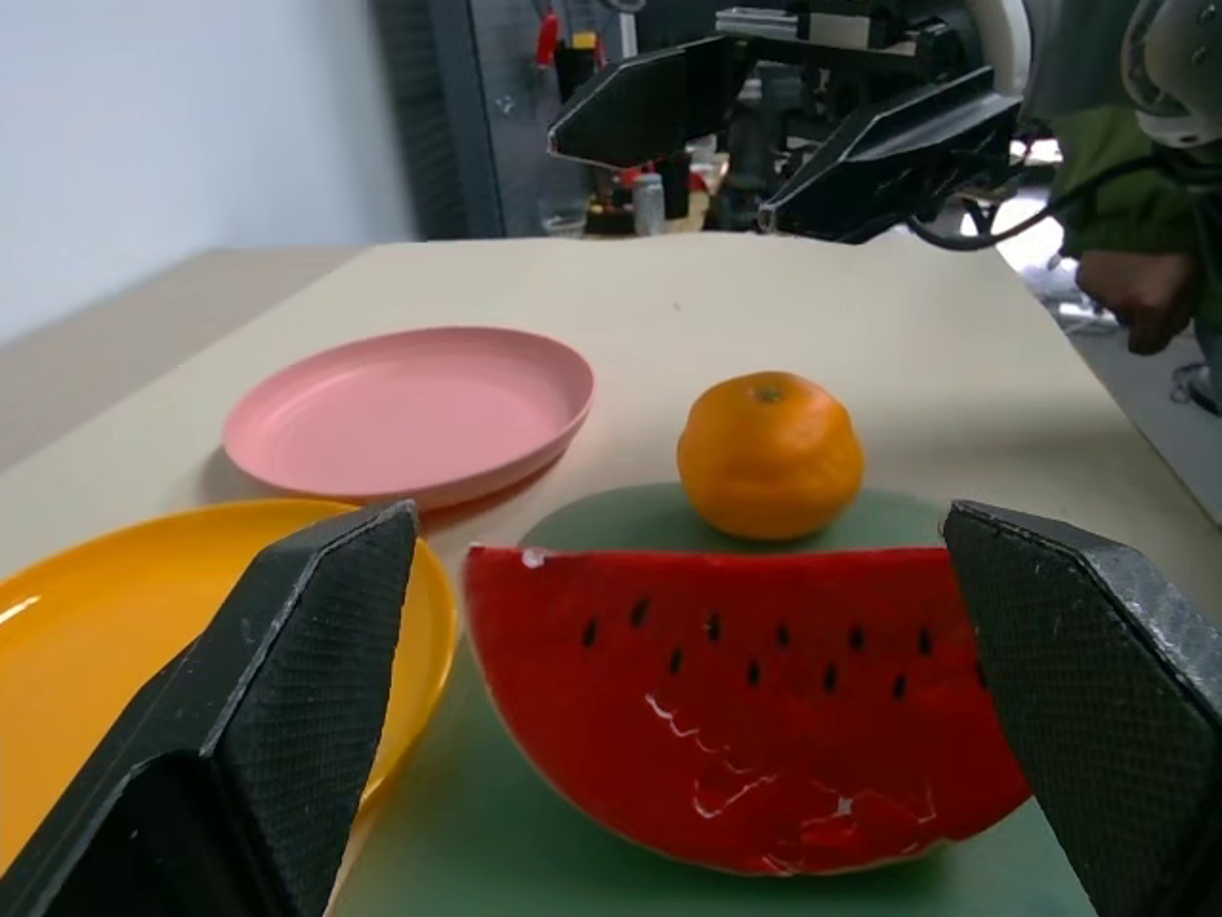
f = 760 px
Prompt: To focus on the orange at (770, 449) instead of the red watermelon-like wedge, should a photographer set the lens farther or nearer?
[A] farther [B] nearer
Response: [A] farther

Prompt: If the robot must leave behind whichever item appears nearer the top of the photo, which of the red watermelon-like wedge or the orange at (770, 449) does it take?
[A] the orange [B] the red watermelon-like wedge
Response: [B] the red watermelon-like wedge

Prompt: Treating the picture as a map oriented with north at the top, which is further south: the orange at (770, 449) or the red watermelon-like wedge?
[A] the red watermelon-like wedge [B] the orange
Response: [A] the red watermelon-like wedge

